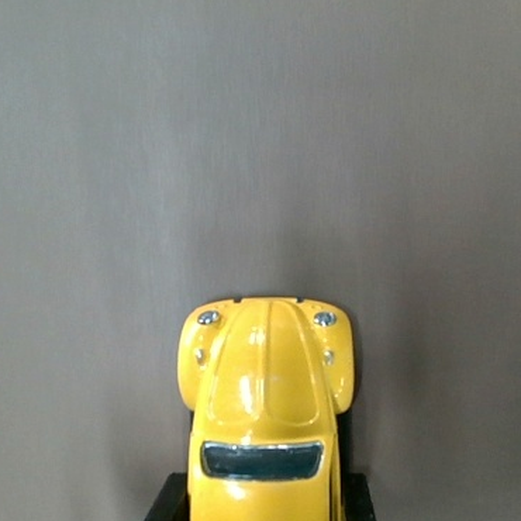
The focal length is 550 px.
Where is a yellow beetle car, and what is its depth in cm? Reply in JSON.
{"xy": [265, 363], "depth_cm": 13.2}
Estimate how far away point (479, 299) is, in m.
0.158
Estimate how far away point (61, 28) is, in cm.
15.6
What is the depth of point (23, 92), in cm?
15.8
